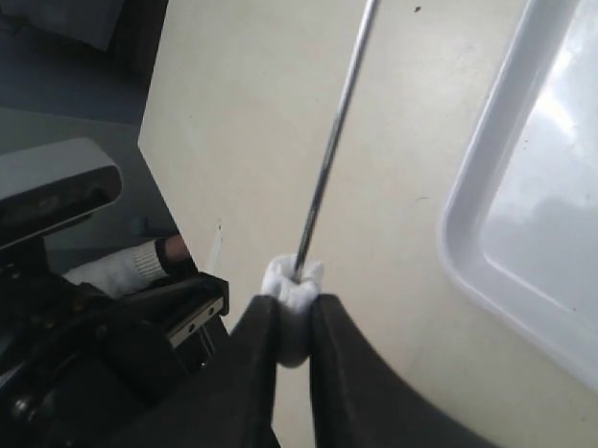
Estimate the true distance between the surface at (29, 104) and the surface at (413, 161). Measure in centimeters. 140
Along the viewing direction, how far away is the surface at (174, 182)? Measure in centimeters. 63
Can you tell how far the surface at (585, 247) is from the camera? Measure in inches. 7
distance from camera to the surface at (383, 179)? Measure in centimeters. 29
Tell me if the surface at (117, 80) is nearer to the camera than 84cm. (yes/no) No.
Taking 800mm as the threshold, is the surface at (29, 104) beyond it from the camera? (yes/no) Yes.
